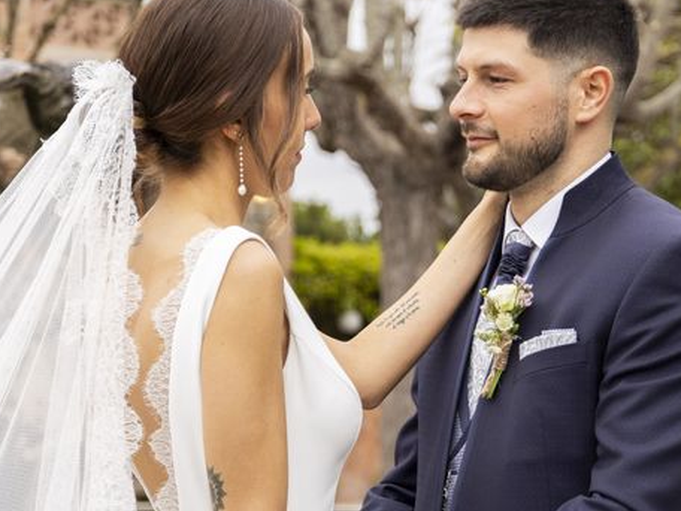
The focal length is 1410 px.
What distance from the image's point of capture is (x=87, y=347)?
245 cm

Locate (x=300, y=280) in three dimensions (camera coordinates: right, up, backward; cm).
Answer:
(-49, -30, -1741)

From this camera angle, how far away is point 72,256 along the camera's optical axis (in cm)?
252

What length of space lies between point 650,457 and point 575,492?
8.2 inches

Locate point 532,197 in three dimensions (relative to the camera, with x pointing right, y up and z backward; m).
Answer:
(0.38, 0.11, -2.77)

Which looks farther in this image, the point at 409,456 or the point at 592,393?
the point at 409,456

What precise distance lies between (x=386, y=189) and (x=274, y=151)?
9.05m

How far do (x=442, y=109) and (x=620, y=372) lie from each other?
8.84 meters

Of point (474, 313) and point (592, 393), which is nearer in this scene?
point (592, 393)

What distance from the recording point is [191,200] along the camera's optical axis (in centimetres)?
252

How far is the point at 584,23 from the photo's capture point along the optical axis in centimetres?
273

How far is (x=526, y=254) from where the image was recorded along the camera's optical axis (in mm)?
2783

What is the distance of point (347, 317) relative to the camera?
56.1ft

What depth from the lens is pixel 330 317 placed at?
17640 millimetres

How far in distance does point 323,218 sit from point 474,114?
34190 mm

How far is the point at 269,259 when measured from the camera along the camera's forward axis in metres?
2.37

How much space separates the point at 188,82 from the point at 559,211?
30.2 inches

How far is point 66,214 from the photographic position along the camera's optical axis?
2539 millimetres

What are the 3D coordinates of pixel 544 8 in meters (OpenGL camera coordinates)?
(0.39, 0.48, -2.70)

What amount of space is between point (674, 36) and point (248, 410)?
44.6 feet
